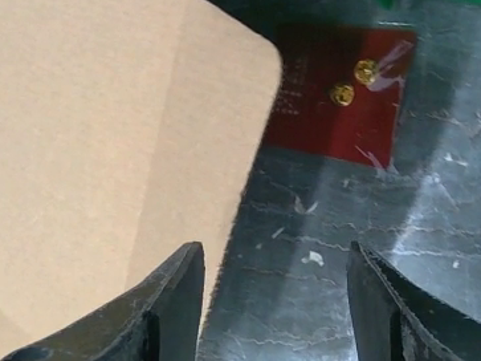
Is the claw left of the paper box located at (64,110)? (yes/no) no
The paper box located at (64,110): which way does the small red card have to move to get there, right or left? left
